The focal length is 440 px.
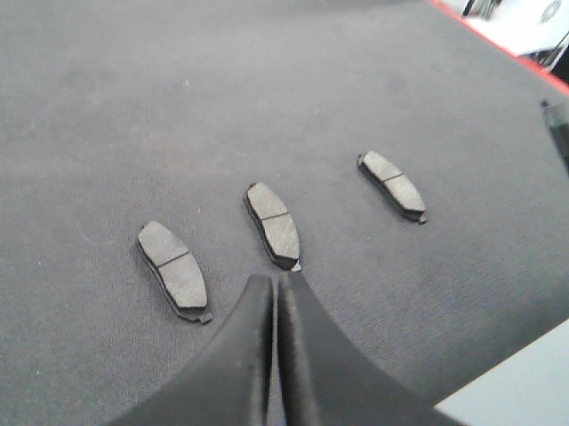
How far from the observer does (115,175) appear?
45.8 cm

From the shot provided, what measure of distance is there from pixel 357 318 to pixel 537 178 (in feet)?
1.142

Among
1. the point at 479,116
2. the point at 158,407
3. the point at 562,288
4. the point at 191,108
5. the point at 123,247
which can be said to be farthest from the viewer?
the point at 479,116

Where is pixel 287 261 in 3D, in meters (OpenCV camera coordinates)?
(0.012, 0.062, 0.412)

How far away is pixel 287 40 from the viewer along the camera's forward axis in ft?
2.372

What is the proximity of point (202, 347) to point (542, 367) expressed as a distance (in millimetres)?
304

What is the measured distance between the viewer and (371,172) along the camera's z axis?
0.513 m

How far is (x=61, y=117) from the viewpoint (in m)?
0.504

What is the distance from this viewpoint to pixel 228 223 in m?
0.439

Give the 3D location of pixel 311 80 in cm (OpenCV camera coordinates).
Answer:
(5.5, -17.2, 64.9)

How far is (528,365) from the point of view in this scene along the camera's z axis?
39.6cm

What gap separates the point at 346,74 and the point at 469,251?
0.339m

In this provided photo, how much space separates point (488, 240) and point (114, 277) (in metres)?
0.389

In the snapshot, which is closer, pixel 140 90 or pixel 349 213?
pixel 349 213

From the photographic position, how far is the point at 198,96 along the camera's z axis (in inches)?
22.66

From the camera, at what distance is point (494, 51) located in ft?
2.682

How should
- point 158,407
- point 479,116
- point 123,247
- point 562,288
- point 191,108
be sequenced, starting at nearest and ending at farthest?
point 158,407, point 123,247, point 562,288, point 191,108, point 479,116

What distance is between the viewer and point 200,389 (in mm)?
70

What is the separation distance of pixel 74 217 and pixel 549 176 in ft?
1.903

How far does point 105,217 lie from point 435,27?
2.397 feet

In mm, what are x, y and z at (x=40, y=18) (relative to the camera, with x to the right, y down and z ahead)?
(-343, -262, 643)

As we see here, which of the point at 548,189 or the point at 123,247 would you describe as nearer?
the point at 123,247

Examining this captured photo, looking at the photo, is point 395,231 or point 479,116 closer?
point 395,231
